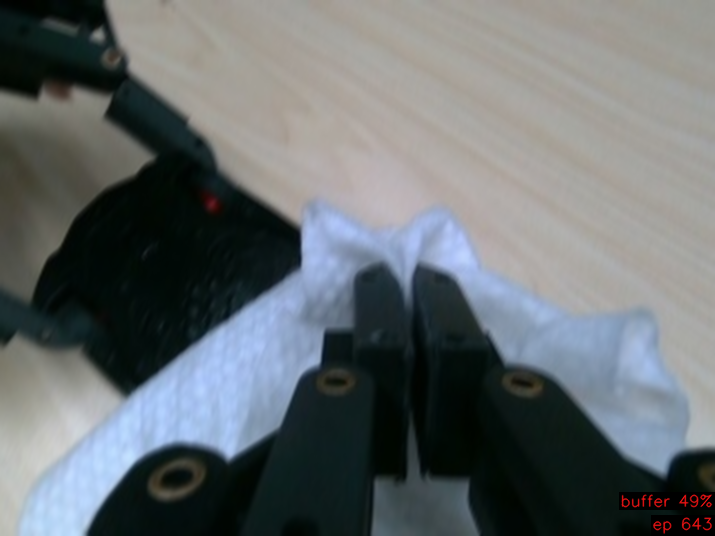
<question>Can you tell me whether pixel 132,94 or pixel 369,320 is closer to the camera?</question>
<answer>Pixel 369,320.</answer>
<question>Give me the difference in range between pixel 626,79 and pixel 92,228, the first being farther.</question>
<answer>Approximately 85 mm.</answer>
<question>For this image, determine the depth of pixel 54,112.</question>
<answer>Approximately 232 mm.</answer>
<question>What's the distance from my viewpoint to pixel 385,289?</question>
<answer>Approximately 85 mm.</answer>
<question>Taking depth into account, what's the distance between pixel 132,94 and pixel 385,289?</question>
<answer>Approximately 125 mm.</answer>
